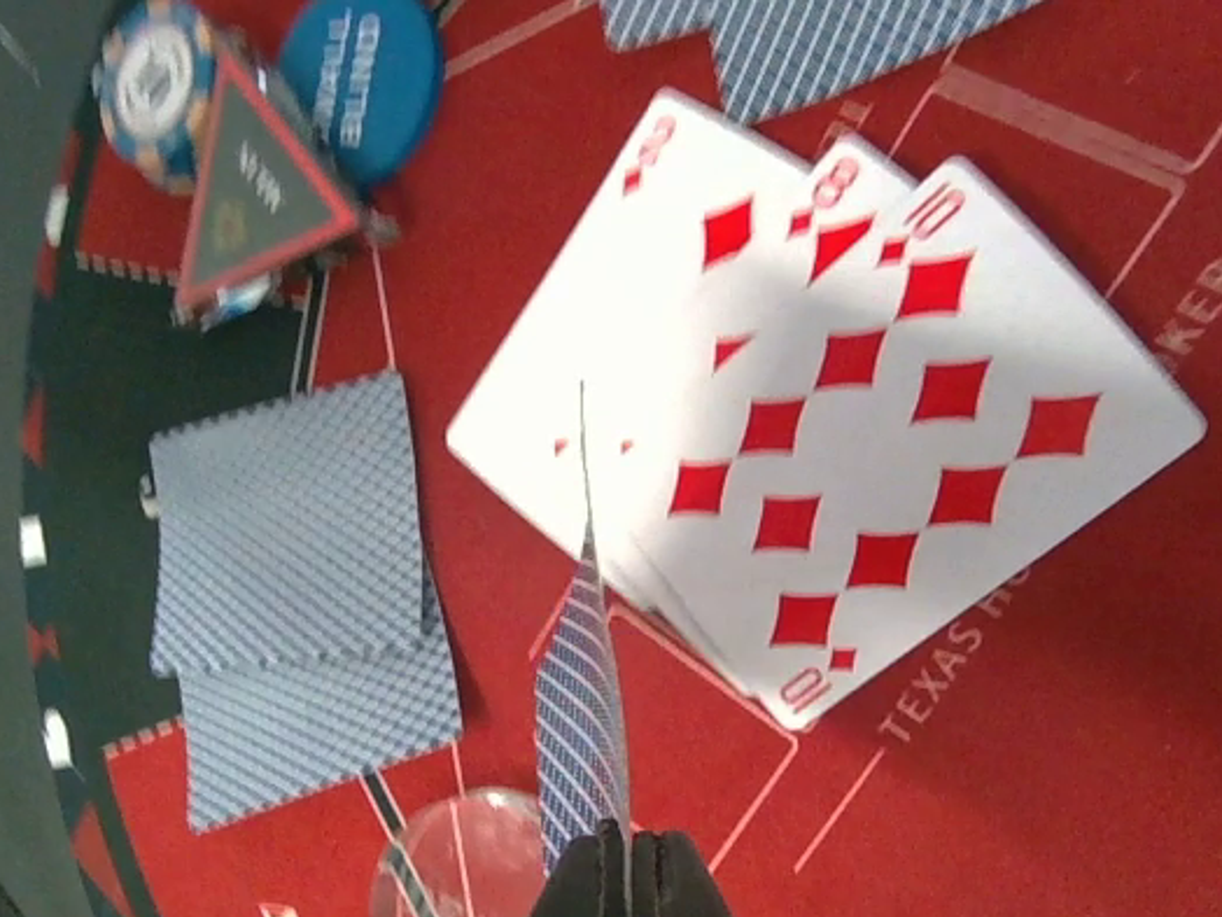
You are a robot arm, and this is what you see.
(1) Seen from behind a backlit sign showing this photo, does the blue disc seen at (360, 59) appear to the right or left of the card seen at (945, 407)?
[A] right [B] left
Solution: A
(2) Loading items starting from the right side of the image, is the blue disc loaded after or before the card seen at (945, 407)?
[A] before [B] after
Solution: B
